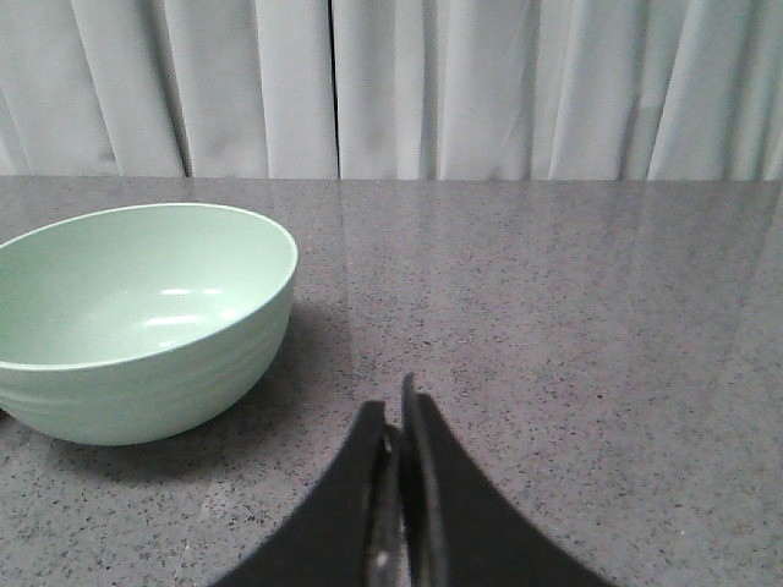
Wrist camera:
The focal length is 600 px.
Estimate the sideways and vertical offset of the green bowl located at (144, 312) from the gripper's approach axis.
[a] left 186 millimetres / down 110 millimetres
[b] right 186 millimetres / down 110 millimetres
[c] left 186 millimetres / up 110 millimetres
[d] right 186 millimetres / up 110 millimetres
a
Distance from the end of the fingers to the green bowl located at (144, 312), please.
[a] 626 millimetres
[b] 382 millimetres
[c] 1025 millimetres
b
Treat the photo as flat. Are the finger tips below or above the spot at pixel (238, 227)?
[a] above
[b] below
b
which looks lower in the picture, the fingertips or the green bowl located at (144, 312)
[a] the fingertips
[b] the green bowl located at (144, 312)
a
